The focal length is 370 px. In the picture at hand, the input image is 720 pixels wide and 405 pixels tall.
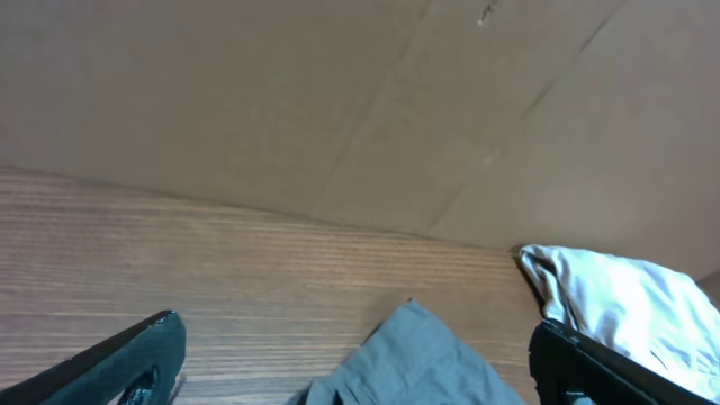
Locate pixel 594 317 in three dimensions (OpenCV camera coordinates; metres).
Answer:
(0.255, 0.125, 0.396)

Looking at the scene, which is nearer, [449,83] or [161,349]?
[161,349]

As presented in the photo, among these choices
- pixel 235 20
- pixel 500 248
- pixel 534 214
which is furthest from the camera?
pixel 500 248

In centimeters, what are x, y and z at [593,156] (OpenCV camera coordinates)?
(25.0, -5.0, 39.0)

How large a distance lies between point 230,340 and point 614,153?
42.2 cm

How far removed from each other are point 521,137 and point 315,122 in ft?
0.65

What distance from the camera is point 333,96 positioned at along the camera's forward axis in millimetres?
277

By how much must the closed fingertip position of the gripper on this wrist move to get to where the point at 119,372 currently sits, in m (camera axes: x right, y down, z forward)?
(-0.046, -0.001, -0.025)

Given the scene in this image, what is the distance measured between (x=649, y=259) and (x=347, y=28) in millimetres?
644

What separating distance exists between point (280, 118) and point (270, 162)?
0.05m

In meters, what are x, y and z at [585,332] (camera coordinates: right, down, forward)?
(0.246, 0.141, 0.396)

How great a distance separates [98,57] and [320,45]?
139 millimetres

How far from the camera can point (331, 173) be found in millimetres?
338

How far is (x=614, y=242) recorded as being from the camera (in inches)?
21.38

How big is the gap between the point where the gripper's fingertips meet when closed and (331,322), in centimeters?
22.5

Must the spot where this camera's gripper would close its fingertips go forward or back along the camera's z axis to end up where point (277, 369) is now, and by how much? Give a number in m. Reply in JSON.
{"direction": "forward", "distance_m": 0.167}

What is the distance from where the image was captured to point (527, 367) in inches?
14.42

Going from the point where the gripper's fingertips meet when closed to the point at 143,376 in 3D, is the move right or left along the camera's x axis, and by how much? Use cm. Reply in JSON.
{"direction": "left", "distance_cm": 4.6}

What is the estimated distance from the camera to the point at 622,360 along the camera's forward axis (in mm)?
69

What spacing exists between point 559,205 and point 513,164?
0.392 ft

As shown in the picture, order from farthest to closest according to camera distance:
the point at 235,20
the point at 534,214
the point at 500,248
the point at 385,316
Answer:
1. the point at 500,248
2. the point at 534,214
3. the point at 385,316
4. the point at 235,20

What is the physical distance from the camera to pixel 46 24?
20.8 centimetres

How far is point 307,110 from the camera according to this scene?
0.927ft

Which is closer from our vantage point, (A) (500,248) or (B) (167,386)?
(B) (167,386)

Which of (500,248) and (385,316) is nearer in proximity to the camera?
(385,316)

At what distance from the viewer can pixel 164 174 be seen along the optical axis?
303 mm

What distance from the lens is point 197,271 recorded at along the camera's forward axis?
29.0 cm
